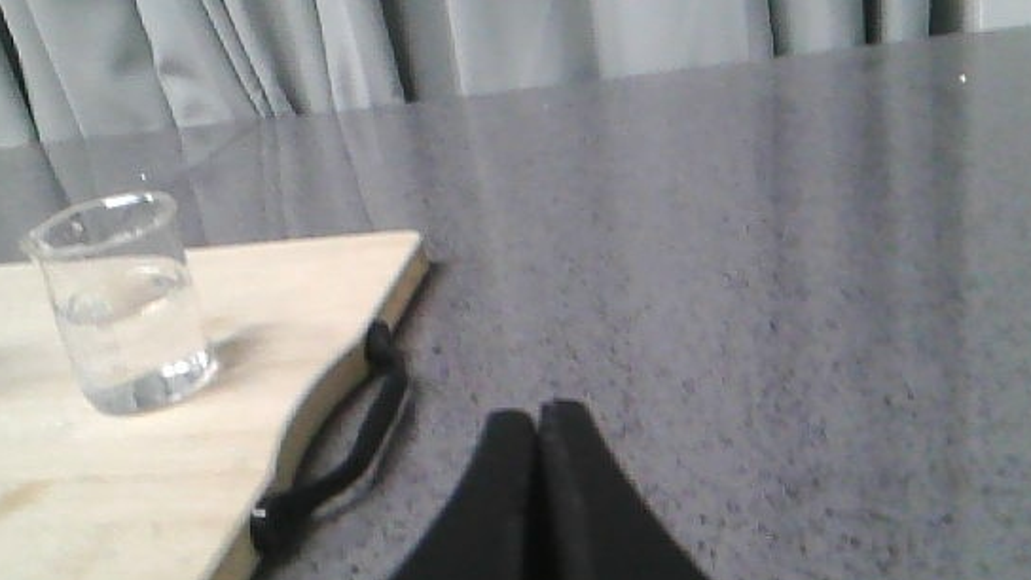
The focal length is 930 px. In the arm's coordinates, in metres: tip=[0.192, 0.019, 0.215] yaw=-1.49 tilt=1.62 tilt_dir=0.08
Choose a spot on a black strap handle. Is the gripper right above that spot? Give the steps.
Black strap handle: pixel (279, 516)
Spot straight below the gripper: below the picture
Gap right in the picture ~ -0.088 m
Gap up in the picture ~ 0.117 m
Picture right, in the arm's axes = (cos(yaw), sin(yaw)) = (cos(-1.49), sin(-1.49)) = (0.081, -0.997)
Picture up, in the arm's axes = (-sin(yaw), cos(yaw)) = (0.997, 0.081)
Move = gap right * picture right + gap up * picture up = -0.088 * (0.081, -0.997) + 0.117 * (0.997, 0.081) = (0.110, 0.097) m
Goal = tip + move = (0.192, 0.019) + (0.110, 0.097) = (0.302, 0.116) m
Distance to move = sqrt(0.110**2 + 0.097**2) = 0.147 m
Lined up (within 0.02 m)? 0.147 >= 0.02, so no
